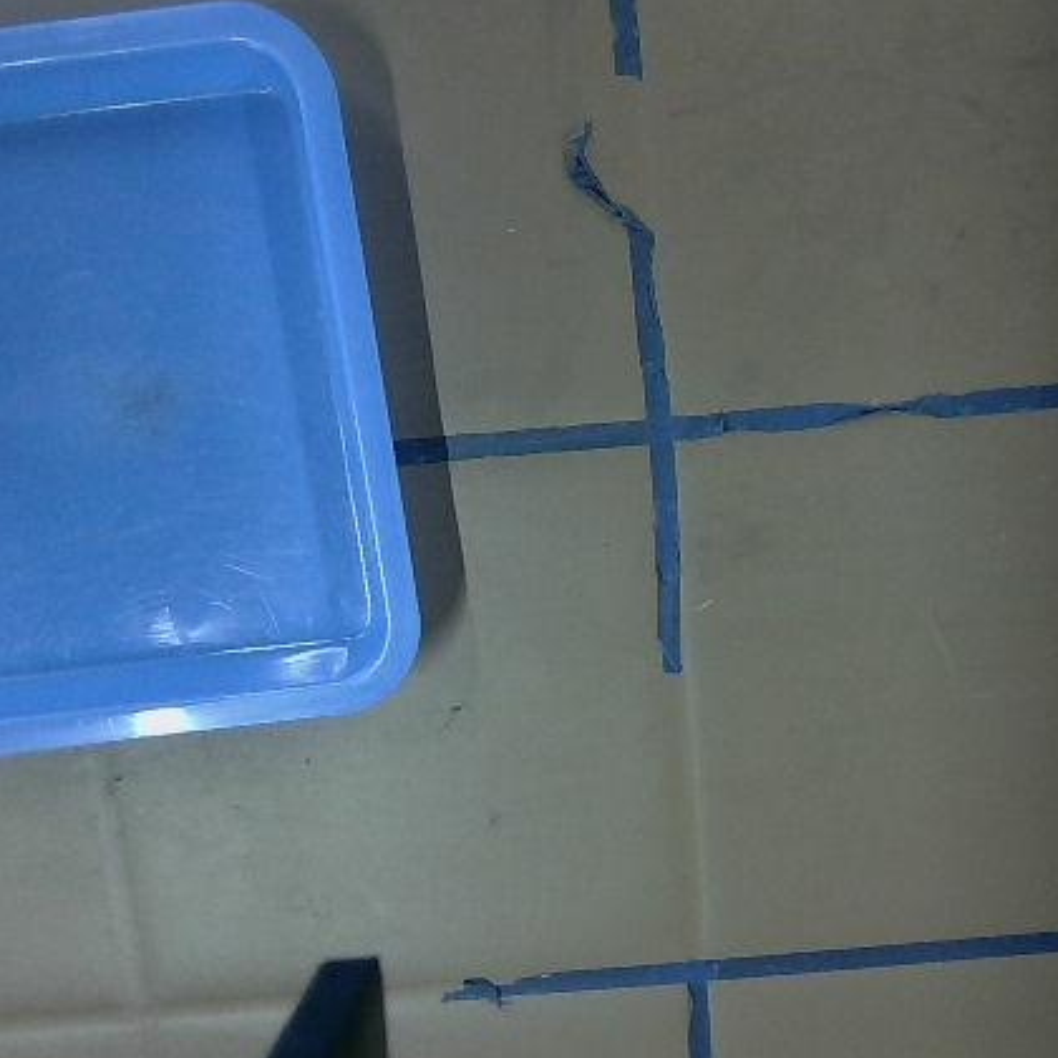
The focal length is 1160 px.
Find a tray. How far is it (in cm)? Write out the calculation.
Pixel: (91, 406)
Edge pixels: (48, 24), (133, 739)
Size in the image = √((133 − 48)² + (739 − 24)²) = 720 px
Actual size ≈ 26.5 cm
Depth = focal length × actual size / size in the image = 1160 × 26.5 / 720 = 42.7 cm
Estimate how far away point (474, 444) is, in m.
0.47
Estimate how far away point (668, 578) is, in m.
0.48
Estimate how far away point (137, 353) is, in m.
0.46
